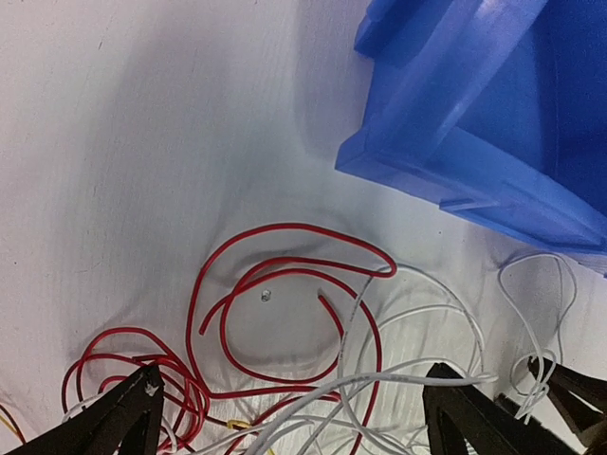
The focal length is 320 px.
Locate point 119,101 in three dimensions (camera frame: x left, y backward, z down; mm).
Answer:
(68, -107, -47)

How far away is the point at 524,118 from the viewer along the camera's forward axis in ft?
0.467

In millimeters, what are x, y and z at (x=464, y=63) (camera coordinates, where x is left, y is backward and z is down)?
(-31, -48, -29)

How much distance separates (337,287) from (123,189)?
9.0cm

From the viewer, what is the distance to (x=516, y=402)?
0.149 metres

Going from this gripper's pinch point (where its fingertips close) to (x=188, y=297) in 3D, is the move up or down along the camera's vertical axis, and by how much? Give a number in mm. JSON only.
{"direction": "up", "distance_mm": 25}

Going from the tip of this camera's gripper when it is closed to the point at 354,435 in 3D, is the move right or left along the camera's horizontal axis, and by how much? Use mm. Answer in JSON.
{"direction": "right", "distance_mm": 28}

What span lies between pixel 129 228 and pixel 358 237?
87 millimetres

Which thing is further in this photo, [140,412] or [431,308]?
[431,308]

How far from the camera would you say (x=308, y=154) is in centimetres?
12.2

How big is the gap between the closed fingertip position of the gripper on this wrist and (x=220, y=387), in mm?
38

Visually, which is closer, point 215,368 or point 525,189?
point 525,189

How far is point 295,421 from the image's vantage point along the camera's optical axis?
0.121 metres

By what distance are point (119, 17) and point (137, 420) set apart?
0.497 feet

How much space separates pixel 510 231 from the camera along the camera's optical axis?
0.111 m

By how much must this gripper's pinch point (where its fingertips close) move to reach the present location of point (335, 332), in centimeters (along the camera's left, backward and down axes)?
(-1.7, -3.1, -0.9)

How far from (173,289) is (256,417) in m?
0.064

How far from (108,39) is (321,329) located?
0.489 feet

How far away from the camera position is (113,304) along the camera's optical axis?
107mm

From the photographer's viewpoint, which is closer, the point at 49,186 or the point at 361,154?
the point at 361,154

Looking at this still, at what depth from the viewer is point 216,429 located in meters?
0.114

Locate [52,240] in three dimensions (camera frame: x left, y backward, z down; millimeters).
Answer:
(94, -101, 7)

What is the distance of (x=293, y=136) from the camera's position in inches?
4.75

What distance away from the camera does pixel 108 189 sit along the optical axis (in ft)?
0.349
